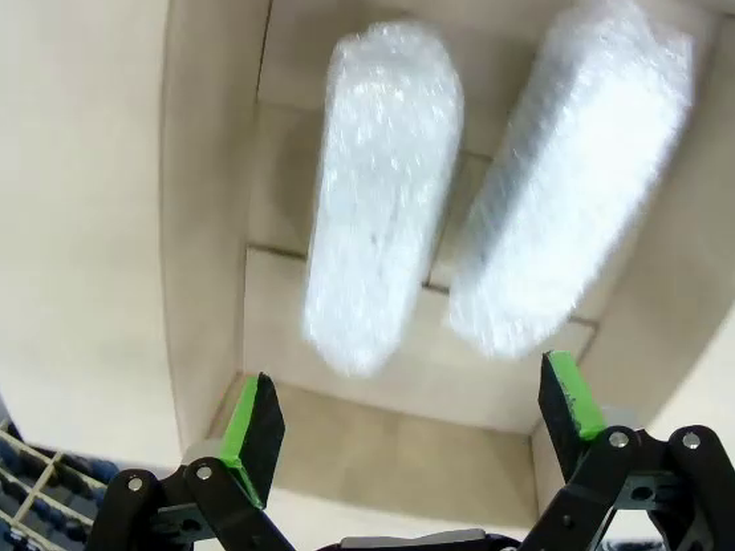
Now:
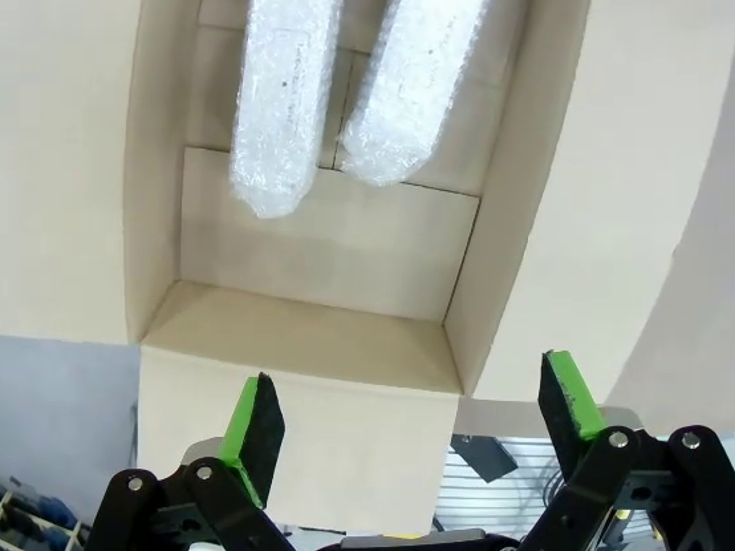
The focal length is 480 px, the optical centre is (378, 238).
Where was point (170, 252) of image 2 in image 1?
[232, 357]
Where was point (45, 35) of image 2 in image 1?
[38, 169]
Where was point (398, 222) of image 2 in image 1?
hidden
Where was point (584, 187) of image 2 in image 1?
[725, 383]
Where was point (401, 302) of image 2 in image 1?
[489, 416]
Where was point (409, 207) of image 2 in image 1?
hidden
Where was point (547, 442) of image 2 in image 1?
hidden
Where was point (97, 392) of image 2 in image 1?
hidden
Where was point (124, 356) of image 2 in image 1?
hidden
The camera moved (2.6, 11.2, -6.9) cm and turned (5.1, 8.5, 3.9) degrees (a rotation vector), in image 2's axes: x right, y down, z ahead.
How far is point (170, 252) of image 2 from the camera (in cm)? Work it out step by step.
Match in image 1: (232, 357)
Lens distortion: too large to triangulate
Estimated depth ≈ 37.5 cm
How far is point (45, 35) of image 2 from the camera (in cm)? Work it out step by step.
Match in image 1: (38, 169)
Lens distortion: too large to triangulate
Estimated depth ≈ 21.1 cm
